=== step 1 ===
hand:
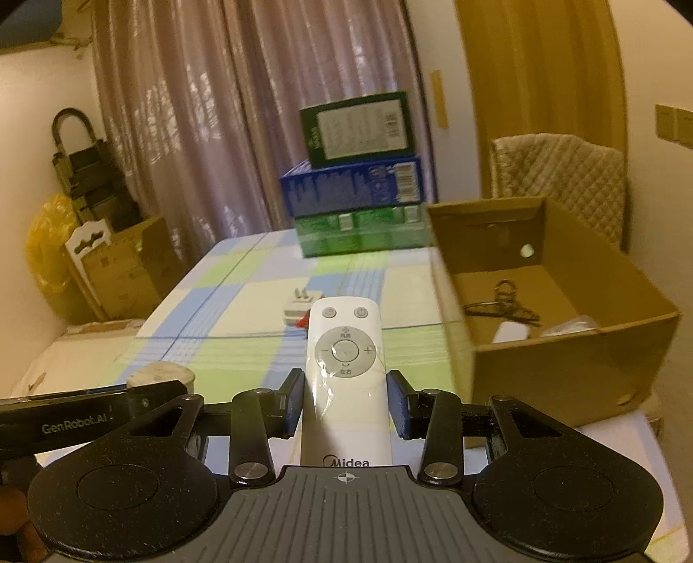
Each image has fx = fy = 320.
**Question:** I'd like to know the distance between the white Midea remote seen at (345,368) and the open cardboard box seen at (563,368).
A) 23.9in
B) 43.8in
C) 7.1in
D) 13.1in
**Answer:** C) 7.1in

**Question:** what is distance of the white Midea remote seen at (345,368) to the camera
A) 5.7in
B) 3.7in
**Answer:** A) 5.7in

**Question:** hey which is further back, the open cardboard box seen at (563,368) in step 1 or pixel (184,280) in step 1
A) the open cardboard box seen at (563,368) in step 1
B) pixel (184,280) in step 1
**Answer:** B) pixel (184,280) in step 1

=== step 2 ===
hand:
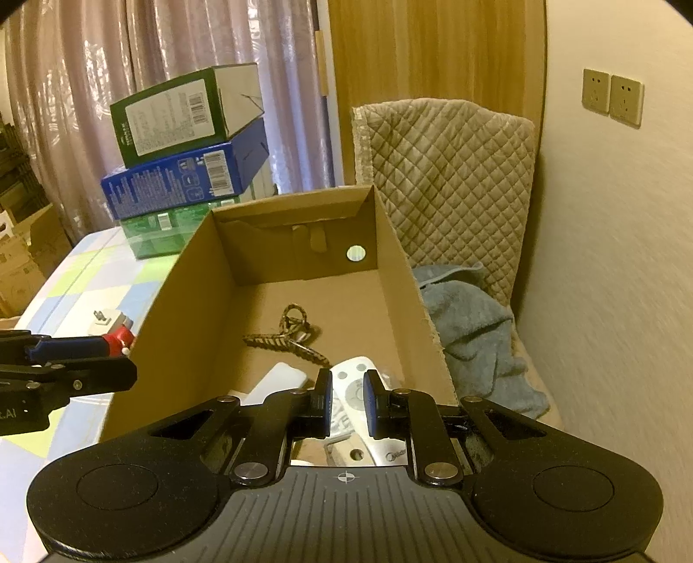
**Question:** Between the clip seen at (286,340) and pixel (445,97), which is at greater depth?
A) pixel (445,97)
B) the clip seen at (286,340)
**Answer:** A) pixel (445,97)

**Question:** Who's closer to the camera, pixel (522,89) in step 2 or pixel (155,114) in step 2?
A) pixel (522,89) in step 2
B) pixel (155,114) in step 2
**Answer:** B) pixel (155,114) in step 2

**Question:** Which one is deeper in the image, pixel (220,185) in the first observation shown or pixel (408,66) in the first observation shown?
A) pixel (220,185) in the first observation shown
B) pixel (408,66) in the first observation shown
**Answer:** A) pixel (220,185) in the first observation shown

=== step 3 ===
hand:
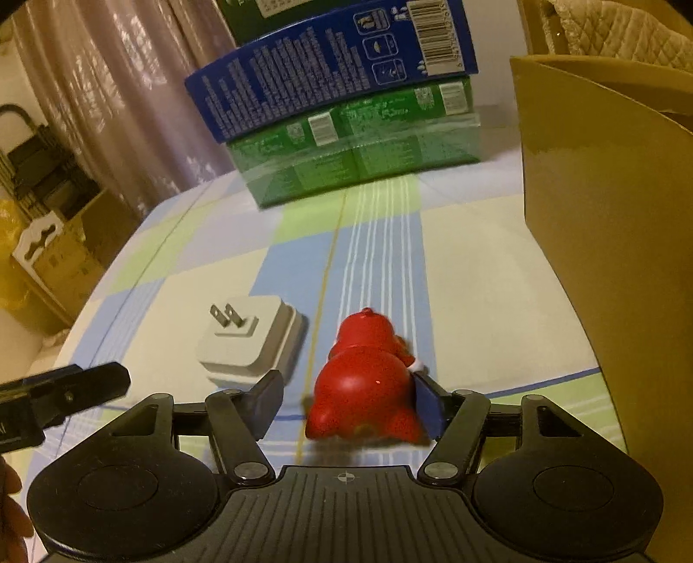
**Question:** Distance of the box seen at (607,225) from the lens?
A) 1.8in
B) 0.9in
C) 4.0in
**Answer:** C) 4.0in

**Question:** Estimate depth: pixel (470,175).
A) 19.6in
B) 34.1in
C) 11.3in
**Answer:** C) 11.3in

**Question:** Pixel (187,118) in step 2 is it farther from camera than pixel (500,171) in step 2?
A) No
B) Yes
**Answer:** A) No

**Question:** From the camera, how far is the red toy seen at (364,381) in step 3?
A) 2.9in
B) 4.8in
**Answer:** B) 4.8in

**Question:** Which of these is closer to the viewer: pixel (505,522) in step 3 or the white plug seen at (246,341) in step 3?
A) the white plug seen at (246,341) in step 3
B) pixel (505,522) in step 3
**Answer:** B) pixel (505,522) in step 3

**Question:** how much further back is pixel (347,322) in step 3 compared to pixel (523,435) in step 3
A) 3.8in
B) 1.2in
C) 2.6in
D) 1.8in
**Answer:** A) 3.8in

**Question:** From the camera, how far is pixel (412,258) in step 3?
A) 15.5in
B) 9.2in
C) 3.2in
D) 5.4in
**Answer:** B) 9.2in

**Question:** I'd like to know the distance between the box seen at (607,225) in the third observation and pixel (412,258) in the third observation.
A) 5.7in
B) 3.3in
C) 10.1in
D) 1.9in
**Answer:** A) 5.7in

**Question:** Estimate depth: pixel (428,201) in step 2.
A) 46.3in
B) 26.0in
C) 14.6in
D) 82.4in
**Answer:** B) 26.0in

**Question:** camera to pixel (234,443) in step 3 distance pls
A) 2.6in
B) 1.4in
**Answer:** A) 2.6in

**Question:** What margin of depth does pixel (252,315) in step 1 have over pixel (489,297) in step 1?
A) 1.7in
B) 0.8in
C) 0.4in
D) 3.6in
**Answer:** D) 3.6in

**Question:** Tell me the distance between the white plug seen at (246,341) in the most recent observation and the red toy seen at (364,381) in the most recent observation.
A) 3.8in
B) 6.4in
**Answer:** A) 3.8in

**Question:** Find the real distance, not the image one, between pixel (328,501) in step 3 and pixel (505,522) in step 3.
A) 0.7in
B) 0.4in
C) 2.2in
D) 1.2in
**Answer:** D) 1.2in

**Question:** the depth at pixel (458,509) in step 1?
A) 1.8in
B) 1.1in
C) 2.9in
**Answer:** A) 1.8in

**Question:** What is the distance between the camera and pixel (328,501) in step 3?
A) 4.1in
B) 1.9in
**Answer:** B) 1.9in

